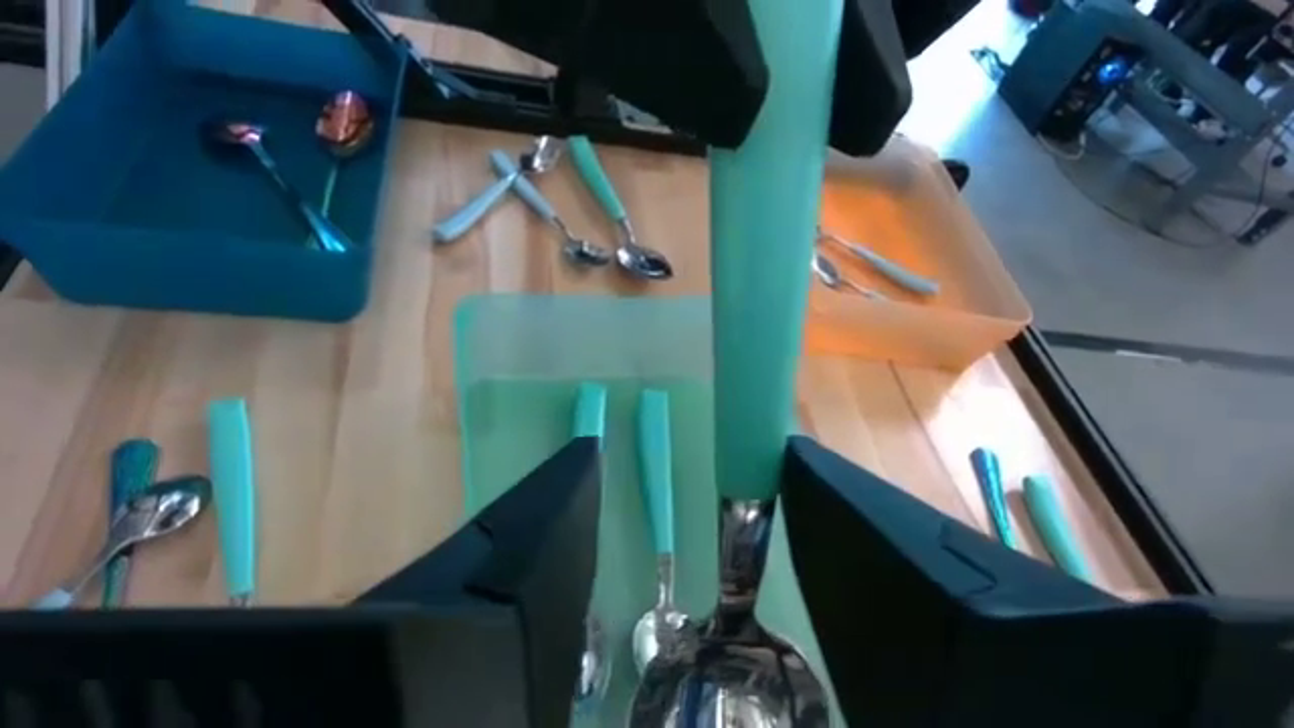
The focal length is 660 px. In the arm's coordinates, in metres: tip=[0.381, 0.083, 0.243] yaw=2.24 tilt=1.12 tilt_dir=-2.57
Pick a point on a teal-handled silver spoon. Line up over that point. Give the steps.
Teal-handled silver spoon: at (753, 304)
Spot straight below the gripper: (708, 474)
Offset right in the picture ≈ -0.001 m
Offset up in the picture ≈ 0.008 m
Picture right, in the arm's axes = (cos(yaw), sin(yaw)) = (cos(2.24), sin(2.24)) = (-0.620, 0.784)
Picture up, in the arm's axes = (-sin(yaw), cos(yaw)) = (-0.784, -0.620)
Move = offset right × picture right + offset up × picture up = -0.001 × (-0.620, 0.784) + 0.008 × (-0.784, -0.620) = (-0.006, -0.006) m
Target = tip + move = (0.381, 0.083) + (-0.006, -0.006) = (0.375, 0.077) m
Length of the move = √((-0.006)² + (-0.006)²) = 0.008 m
Already lined up (within 0.02 m)? 0.008 < 0.02, so yes
